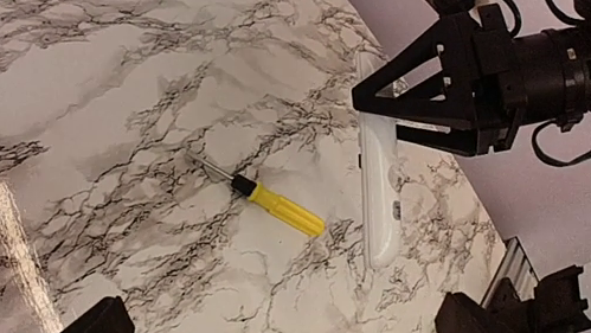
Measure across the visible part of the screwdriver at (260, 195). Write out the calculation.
Physical size ≈ 14.5 cm
Edges: (187, 153), (322, 231)
Size in the image = √((322 - 187)² + (231 - 153)²) = 156 px
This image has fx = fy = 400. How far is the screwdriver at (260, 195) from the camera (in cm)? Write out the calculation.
Distance = focal length × physical size / size in the image = 400 × 14.5 / 156 = 37.2 cm
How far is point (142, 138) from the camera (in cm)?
32.9
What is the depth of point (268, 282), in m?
0.321
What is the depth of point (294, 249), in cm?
35.5
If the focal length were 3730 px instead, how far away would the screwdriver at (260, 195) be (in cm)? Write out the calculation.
Distance = focal length × physical size / size in the image = 3730 × 14.5 / 156 = 346.7 cm
